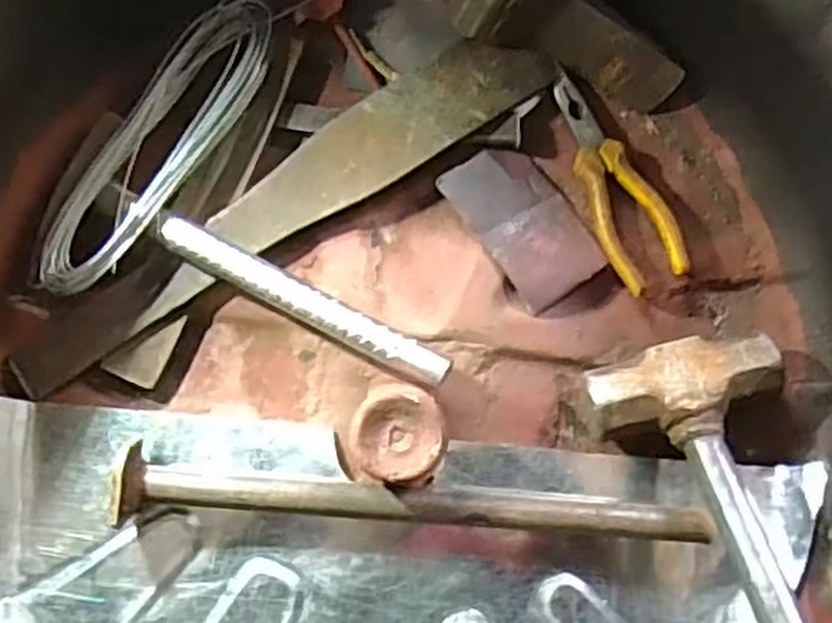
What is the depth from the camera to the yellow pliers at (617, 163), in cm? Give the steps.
Edge pixels: (567, 75), (674, 275)
Real size across the line of sight ≈ 15.6 cm
Size in pixels = √((674 - 567)² + (275 - 75)²) = 227 px
Focal length ≈ 830 px
Depth = focal length · real size / size in pixels = 830 · 15.6 / 227 = 57.0 cm
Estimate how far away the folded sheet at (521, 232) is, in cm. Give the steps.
Edge pixels: (475, 154), (576, 288)
Real size across the line of sight ≈ 11.4 cm
Size in pixels = √((576 - 475)² + (288 - 154)²) = 168 px
Depth = focal length · real size / size in pixels = 830 · 11.4 / 168 = 56.3 cm
